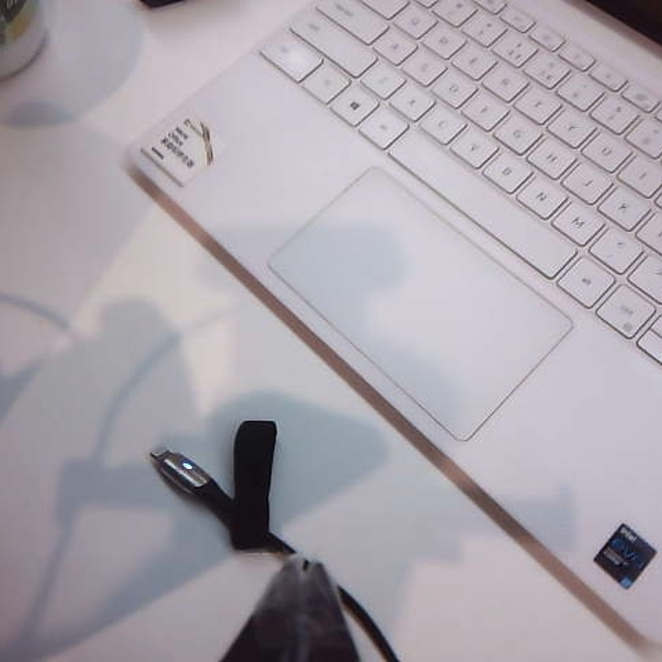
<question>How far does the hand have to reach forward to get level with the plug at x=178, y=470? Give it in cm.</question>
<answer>11.3</answer>
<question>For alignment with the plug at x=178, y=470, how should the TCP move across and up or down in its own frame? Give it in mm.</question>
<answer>62 to the left, then 90 down</answer>
